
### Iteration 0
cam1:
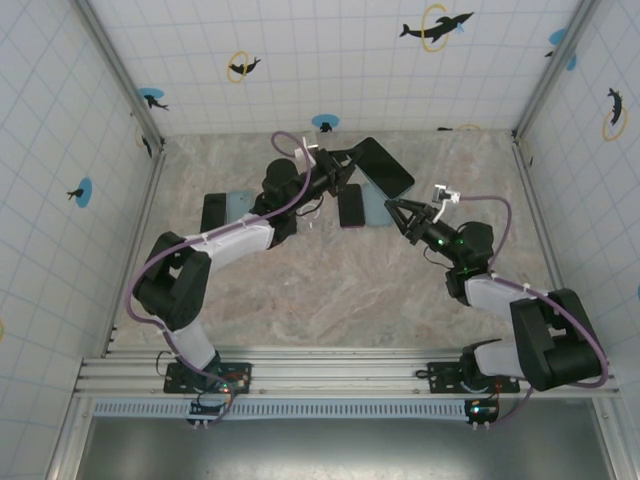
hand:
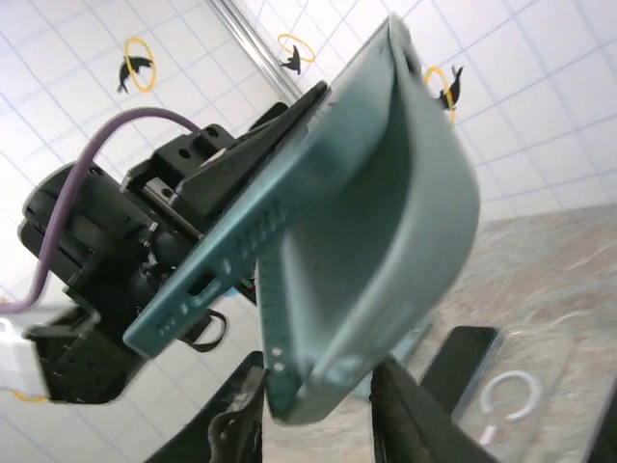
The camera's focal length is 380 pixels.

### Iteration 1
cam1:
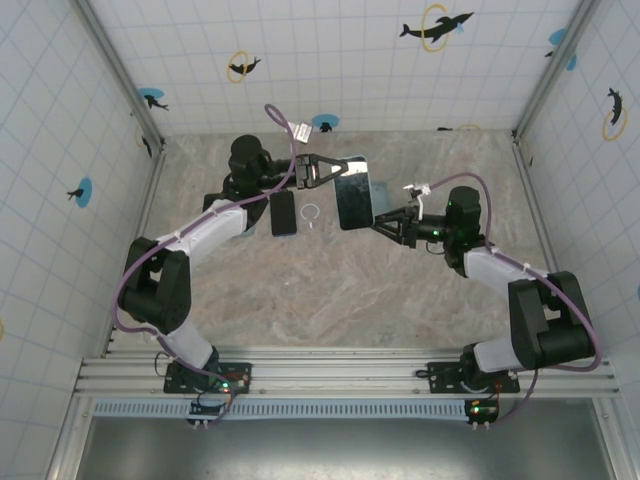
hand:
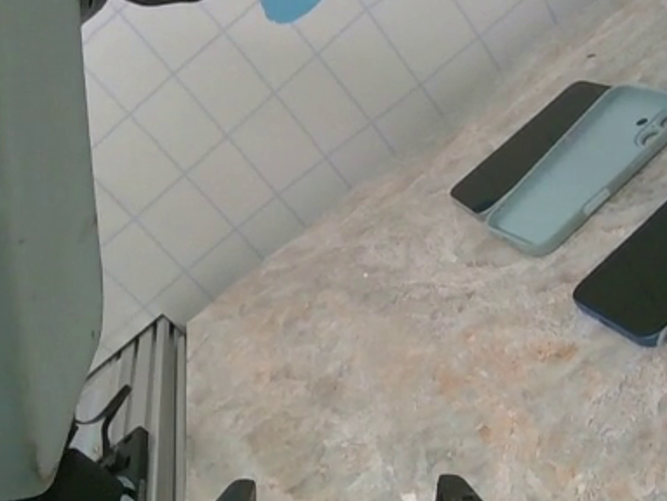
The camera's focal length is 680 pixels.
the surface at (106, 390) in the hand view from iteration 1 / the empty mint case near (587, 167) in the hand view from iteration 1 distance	56 centimeters.

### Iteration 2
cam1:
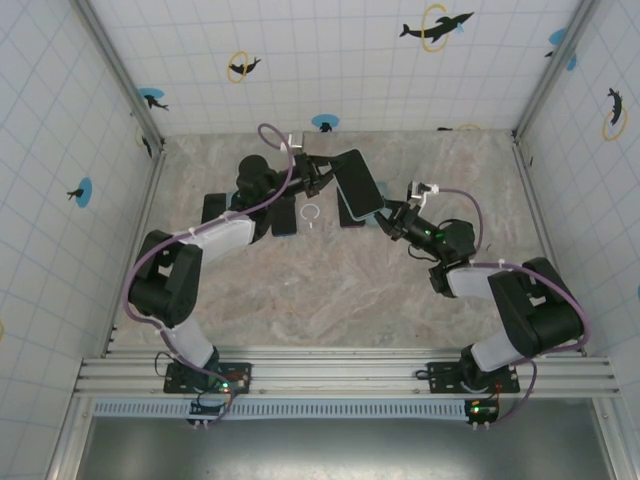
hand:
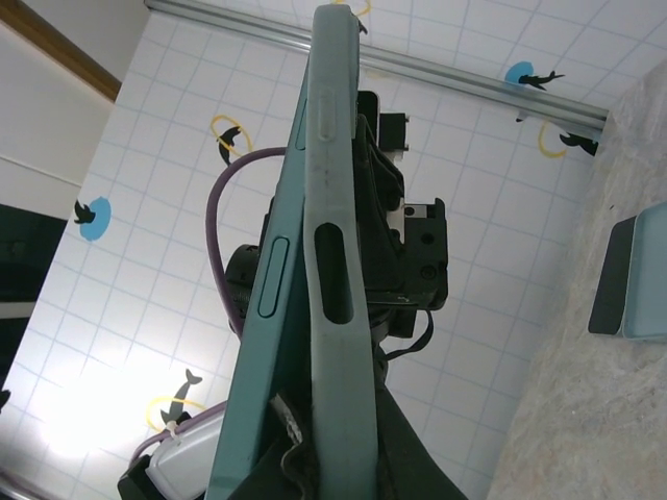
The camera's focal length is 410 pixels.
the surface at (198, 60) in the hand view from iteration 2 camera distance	86 centimeters.
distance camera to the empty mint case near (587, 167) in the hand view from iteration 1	48 centimeters.
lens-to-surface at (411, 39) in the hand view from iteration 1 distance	76 centimeters.
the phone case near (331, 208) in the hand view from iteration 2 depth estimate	8 centimeters.
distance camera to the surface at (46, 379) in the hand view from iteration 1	8 centimeters.
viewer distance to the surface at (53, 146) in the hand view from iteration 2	185 centimeters.
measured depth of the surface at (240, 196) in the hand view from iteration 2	82 centimeters.
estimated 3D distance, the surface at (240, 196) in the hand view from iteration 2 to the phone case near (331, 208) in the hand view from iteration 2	77 centimeters.
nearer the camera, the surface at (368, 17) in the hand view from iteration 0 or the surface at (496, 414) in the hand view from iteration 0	The surface at (496, 414) in the hand view from iteration 0.
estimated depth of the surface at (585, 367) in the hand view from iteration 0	33 centimeters.
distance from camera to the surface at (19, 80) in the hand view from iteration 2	165 centimeters.
